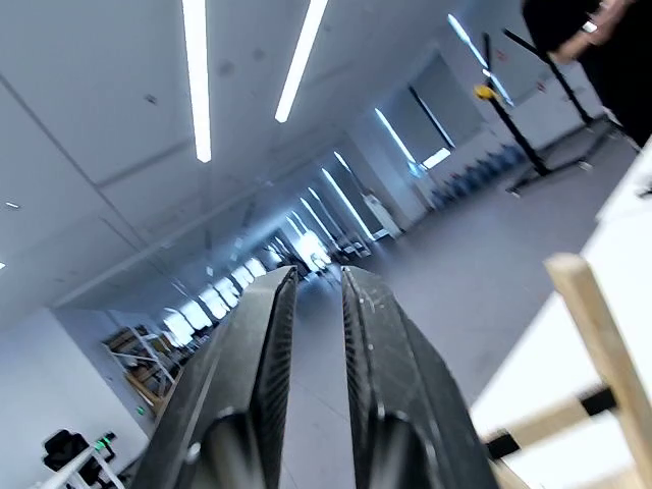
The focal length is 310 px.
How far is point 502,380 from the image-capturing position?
19.97 inches

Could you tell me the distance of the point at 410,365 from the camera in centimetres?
5.8

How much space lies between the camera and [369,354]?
5.9cm

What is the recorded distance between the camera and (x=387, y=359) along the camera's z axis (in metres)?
0.059

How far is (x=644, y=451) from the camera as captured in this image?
0.211 m

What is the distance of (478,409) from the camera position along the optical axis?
48.7 cm

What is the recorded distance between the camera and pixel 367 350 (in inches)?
2.37
